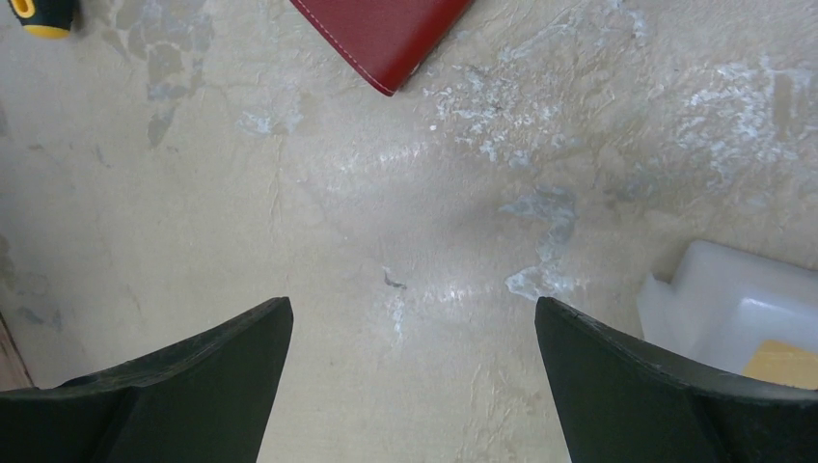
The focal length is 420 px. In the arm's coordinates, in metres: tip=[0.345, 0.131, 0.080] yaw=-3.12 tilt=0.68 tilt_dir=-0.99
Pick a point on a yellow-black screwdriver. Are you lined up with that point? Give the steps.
Yellow-black screwdriver: at (46, 24)
Where the gripper would land if lowered vertically: (465, 259)
Gap right in the image ≈ -0.239 m
Gap up in the image ≈ 0.119 m
Image right, in the arm's axes = (cos(yaw), sin(yaw)) = (cos(-3.12), sin(-3.12)) = (-1.000, -0.022)
Image up, in the arm's axes = (-sin(yaw), cos(yaw)) = (0.022, -1.000)
Move = gap right × image right + gap up × image up = -0.239 × (-1.000, -0.022) + 0.119 × (0.022, -1.000) = (0.242, -0.114) m
Goal = tip + move = (0.345, 0.131) + (0.242, -0.114) = (0.587, 0.017) m
Distance to move = √(0.242² + (-0.114)²) = 0.268 m
Lined up (within 0.02 m)? 0.268 ≥ 0.02, so no
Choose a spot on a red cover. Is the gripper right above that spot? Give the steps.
Red cover: at (384, 33)
Where the gripper would land if lowered vertically: (465, 259)
Gap right in the image ≈ -0.029 m
Gap up in the image ≈ 0.100 m
Image right, in the arm's axes = (cos(yaw), sin(yaw)) = (cos(-3.12), sin(-3.12)) = (-1.000, -0.022)
Image up, in the arm's axes = (-sin(yaw), cos(yaw)) = (0.022, -1.000)
Move = gap right × image right + gap up × image up = -0.029 × (-1.000, -0.022) + 0.100 × (0.022, -1.000) = (0.031, -0.099) m
Goal = tip + move = (0.345, 0.131) + (0.031, -0.099) = (0.376, 0.032) m
Distance to move = √(0.031² + (-0.099)²) = 0.104 m
Lined up (within 0.02 m)? 0.104 ≥ 0.02, so no
